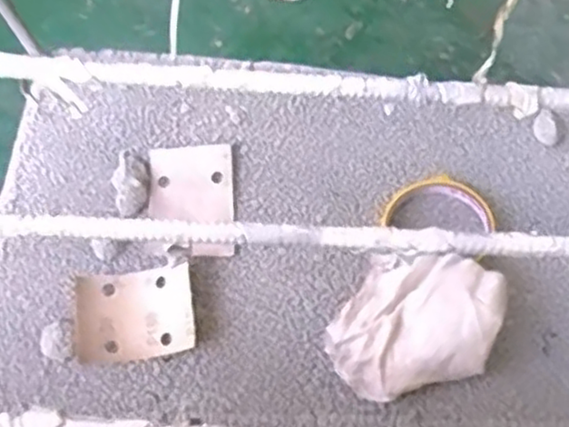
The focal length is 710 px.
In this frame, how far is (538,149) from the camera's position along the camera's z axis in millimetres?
608

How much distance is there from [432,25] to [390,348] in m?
0.981

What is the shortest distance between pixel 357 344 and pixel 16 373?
0.862 feet

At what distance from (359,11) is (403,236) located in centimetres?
99.5

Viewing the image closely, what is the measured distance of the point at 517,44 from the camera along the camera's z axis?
1347 mm

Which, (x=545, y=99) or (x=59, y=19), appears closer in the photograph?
(x=545, y=99)

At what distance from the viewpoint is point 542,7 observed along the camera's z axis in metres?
1.317

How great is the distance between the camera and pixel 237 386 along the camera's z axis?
54.3cm

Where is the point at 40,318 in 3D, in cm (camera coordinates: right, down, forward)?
(-19.2, 8.3, 56.7)

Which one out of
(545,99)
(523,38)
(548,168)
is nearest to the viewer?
(545,99)

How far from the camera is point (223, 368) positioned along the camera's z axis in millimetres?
550

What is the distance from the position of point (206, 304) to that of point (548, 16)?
1.050 m

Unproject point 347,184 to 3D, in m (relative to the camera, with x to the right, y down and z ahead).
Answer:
(0.054, -0.024, 0.602)

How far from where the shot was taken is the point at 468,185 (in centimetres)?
59.2

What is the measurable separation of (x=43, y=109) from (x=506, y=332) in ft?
1.430

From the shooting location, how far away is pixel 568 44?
136.0 cm

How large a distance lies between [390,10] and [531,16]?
0.268 meters

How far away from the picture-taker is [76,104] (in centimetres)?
48.4

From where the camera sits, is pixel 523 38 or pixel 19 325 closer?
pixel 19 325

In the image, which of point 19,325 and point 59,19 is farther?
point 59,19

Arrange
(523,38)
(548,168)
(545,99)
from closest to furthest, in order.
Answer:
(545,99) < (548,168) < (523,38)

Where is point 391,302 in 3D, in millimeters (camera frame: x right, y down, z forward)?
(81, 67, 532)

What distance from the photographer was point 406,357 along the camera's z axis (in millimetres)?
511
